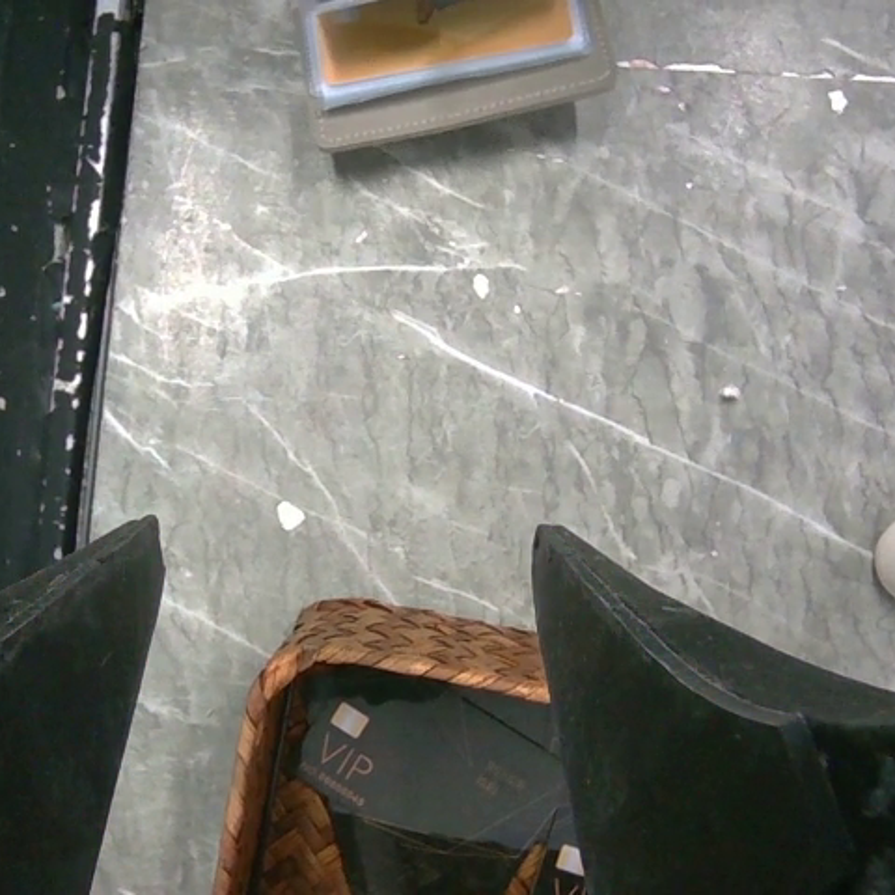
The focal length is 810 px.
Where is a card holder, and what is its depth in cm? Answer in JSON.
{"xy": [431, 110], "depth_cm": 28.1}
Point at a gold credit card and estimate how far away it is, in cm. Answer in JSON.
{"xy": [377, 45], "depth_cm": 28.0}
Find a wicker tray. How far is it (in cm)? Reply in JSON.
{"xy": [349, 633], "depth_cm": 23.0}
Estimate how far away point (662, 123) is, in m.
0.288
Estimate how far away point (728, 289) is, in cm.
28.4
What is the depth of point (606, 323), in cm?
28.6
